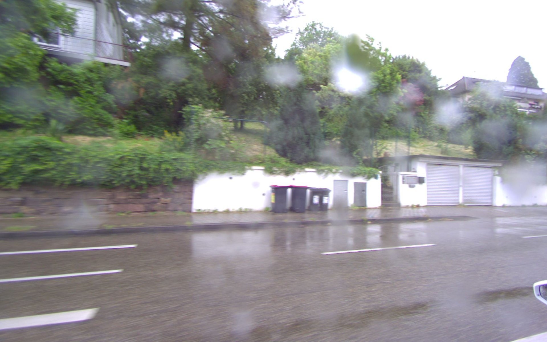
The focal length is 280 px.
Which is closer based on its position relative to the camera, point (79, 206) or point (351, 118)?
point (79, 206)

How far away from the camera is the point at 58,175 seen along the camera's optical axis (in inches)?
333

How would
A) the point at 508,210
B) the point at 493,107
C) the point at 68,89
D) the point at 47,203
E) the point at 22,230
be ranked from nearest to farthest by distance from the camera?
the point at 22,230 < the point at 47,203 < the point at 68,89 < the point at 508,210 < the point at 493,107

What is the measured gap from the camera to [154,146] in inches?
445

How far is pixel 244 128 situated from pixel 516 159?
64.6 ft

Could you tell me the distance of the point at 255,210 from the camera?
433 inches

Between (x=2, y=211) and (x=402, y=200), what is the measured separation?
611 inches

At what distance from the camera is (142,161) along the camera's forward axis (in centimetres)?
929

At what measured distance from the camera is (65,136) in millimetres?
11291

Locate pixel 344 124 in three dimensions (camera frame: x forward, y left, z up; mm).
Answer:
(13213, -3246, 2172)

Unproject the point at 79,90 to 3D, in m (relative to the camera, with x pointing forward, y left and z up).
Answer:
(11.86, 8.29, 3.34)

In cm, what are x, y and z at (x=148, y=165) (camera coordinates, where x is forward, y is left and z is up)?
(937, 424, 23)

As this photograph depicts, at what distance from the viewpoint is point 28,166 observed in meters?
8.18

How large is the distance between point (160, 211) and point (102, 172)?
2112 mm

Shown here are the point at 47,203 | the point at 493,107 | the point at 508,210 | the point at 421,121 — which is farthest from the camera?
the point at 421,121

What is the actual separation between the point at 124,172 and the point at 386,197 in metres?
12.1

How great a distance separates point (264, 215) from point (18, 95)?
10681mm

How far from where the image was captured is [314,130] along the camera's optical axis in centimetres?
1257

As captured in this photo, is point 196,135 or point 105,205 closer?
point 105,205

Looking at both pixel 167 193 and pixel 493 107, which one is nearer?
pixel 167 193

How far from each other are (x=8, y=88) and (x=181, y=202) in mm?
8086

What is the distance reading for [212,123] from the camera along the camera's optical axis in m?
10.8

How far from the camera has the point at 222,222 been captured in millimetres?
10643
